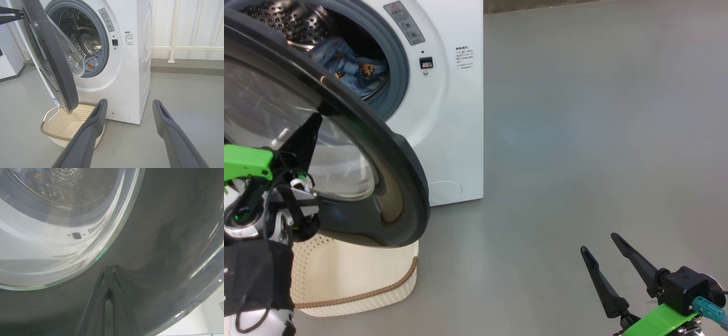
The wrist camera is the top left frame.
How much greater is the camera distance to the spot at (180, 17) than to the door @ (54, 70)?
27.7 inches
what is distance of the white panelled wall @ (210, 28) to the camera
35.3 inches
Length of the straight line joining the spot at (183, 76) and the white panelled wall @ (210, 28)?
19.3 inches
distance the cream basket @ (70, 121) and the door @ (54, 70)
21.7 inches
The spot at (185, 13) or the cream basket @ (70, 121), which one's closer?
The cream basket @ (70, 121)
Give me the depth of the spot at (183, 76).
40.3 inches
how much farther is the spot at (4, 87) compared to the spot at (40, 19)
46.2 inches
Work out how far the spot at (180, 17) is from the spot at (185, 13).
1.9 inches
